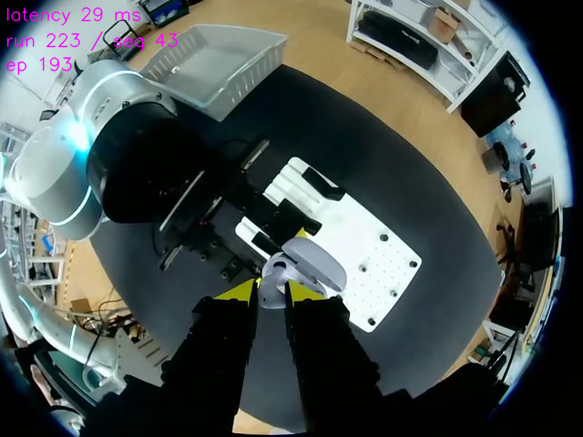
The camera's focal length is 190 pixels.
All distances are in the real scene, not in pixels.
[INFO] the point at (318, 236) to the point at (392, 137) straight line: 24.3 centimeters
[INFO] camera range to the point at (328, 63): 119.6 centimeters
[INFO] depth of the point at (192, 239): 13.1 centimeters
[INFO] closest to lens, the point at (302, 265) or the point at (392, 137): The point at (302, 265)
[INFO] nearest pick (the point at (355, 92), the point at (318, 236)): The point at (318, 236)
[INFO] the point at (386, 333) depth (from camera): 26.2 centimeters
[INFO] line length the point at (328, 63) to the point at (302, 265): 170.7 centimeters
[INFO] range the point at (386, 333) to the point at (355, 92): 147.0 centimeters
